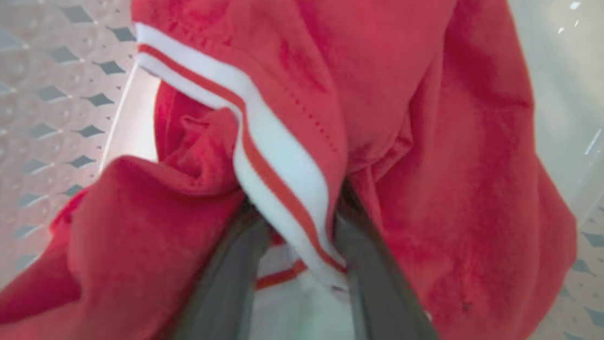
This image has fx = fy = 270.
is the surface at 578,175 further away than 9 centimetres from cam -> Yep
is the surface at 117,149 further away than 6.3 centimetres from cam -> Yep
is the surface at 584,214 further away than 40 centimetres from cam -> Nope
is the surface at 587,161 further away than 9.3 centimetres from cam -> Yep
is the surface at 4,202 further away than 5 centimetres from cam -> Yep
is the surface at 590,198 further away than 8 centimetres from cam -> Yep
